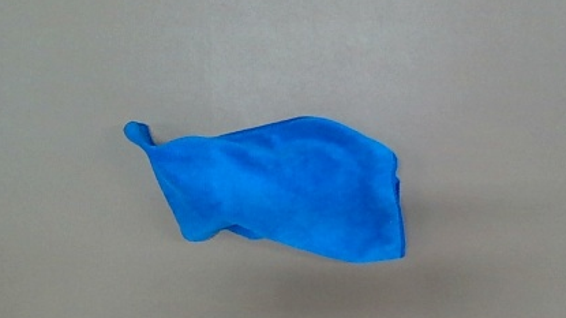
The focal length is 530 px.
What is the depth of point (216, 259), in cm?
56.6
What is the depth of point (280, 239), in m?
0.536
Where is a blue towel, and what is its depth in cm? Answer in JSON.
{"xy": [306, 183], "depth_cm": 54.6}
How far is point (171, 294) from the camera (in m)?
0.567
